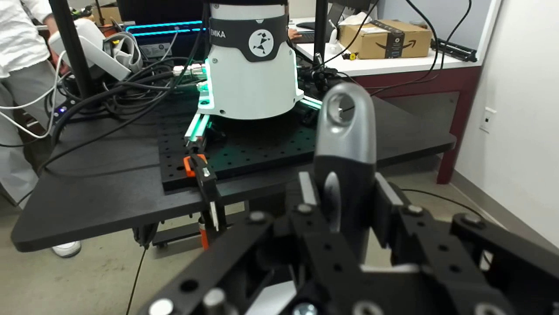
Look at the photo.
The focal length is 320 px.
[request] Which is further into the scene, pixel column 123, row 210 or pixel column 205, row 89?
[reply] Pixel column 205, row 89
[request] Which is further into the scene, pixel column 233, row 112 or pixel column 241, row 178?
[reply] Pixel column 233, row 112
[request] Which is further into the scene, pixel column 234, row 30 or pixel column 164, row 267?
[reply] Pixel column 164, row 267
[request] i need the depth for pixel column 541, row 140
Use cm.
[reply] 142.0 cm
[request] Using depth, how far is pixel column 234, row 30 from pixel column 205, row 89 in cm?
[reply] 12.3 cm
